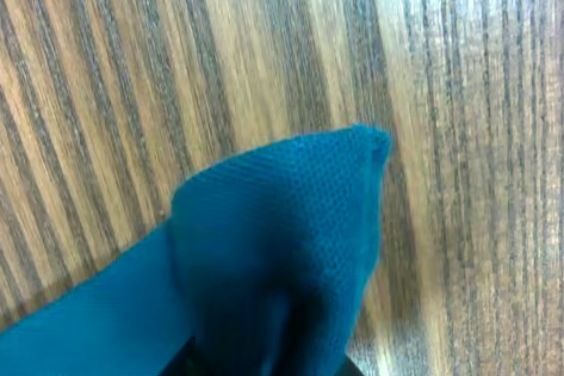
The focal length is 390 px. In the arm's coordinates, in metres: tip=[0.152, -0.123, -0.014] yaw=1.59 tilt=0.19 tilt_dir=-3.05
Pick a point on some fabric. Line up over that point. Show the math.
Fabric: at (243, 277)
Going straight down, the gripper lands at: (267, 342)
Error right in the picture ~ -0.005 m
Error up in the picture ~ 0.022 m
Picture right, in the arm's axes = (cos(yaw), sin(yaw)) = (cos(1.59), sin(1.59)) = (-0.019, 1.000)
Picture up, in the arm's axes = (-sin(yaw), cos(yaw)) = (-1.000, -0.019)
Move = error right * picture right + error up * picture up = -0.005 * (-0.019, 1.000) + 0.022 * (-1.000, -0.019) = (-0.022, -0.005) m
Target = tip + move = (0.152, -0.123) + (-0.022, -0.005) = (0.130, -0.128) m
Distance to move = sqrt((-0.022)**2 + (-0.005)**2) = 0.023 m
Lined up before the move (within 0.02 m)? 0.023 >= 0.02, so no
